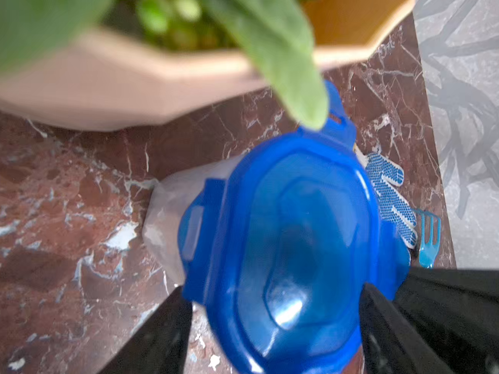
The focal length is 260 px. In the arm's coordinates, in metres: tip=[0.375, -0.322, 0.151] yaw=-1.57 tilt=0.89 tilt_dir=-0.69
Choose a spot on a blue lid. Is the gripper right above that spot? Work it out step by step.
Blue lid: pixel (290, 241)
Spot straight below the gripper: (273, 297)
Offset right in the picture ≈ 0.002 m
Offset up in the picture ≈ 0.019 m
Picture right, in the arm's axes = (cos(yaw), sin(yaw)) = (cos(-1.57), sin(-1.57)) = (0.001, -1.000)
Picture up, in the arm's axes = (-sin(yaw), cos(yaw)) = (1.000, 0.001)
Move = offset right · picture right + offset up · picture up = 0.002 · (0.001, -1.000) + 0.019 · (1.000, 0.001) = (0.019, -0.002) m
Goal = tip + move = (0.375, -0.322) + (0.019, -0.002) = (0.394, -0.324) m
Length of the move = √(0.019² + (-0.002)²) = 0.019 m
Lined up (within 0.02 m)? 0.019 < 0.02, so yes
